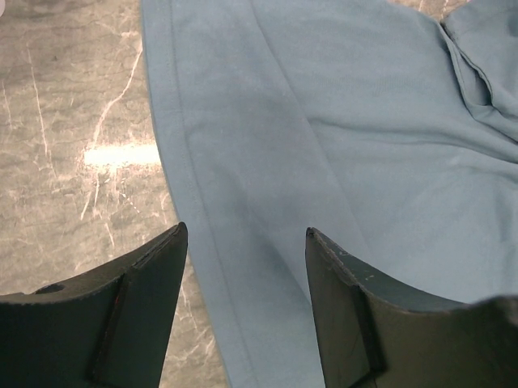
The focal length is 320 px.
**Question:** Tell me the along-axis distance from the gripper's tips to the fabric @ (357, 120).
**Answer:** 0.163 meters

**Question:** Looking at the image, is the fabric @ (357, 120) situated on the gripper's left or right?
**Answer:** right

